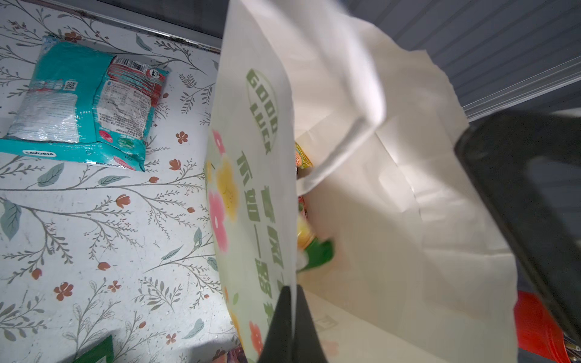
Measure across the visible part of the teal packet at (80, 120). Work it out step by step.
Real size ≈ 13.1 cm
Edge pixels: (70, 160), (98, 51)
Size in pixels = √((98 − 70)² + (160 − 51)²) = 113 px
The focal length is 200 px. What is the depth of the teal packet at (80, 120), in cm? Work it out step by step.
Distance from the camera = focal length × real size ÷ size in pixels = 200 × 13.1 ÷ 113 = 23.2 cm
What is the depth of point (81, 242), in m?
0.241
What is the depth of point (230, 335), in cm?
28.6
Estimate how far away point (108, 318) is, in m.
0.240
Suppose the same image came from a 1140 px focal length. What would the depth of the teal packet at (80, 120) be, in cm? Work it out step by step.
Distance from the camera = focal length × real size ÷ size in pixels = 1140 × 13.1 ÷ 113 = 132.2 cm
